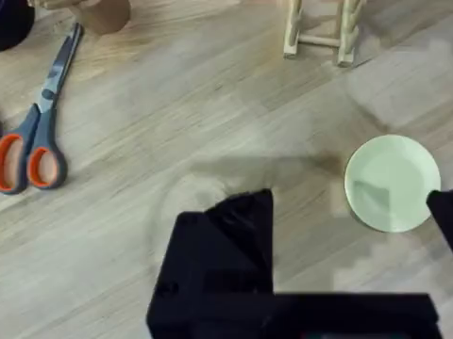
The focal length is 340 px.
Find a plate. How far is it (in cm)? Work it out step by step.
Location: (392, 172)
Edges: (374, 228), (408, 138)
Size in pixels = sqrt((408 - 374)^2 + (228 - 138)^2) = 96 px
True size: about 11.4 cm
Depth = focal length * true size / size in pixels = 340 * 11.4 / 96 = 40.4 cm
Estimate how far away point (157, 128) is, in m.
0.404
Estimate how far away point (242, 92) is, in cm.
41.1
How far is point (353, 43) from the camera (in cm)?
40.7
